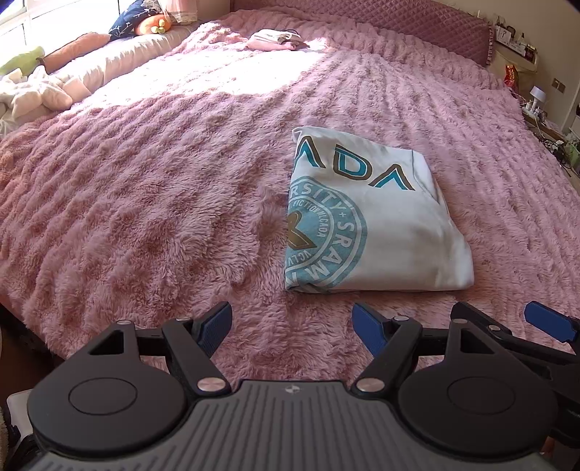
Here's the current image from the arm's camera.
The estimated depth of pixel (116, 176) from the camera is 41.1 centimetres.
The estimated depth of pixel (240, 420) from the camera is 4.9 centimetres.
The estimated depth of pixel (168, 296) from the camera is 27.7 centimetres.
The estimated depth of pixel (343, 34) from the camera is 125.7 centimetres.
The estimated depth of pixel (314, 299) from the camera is 29.3 centimetres.
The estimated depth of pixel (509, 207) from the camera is 40.4 centimetres.
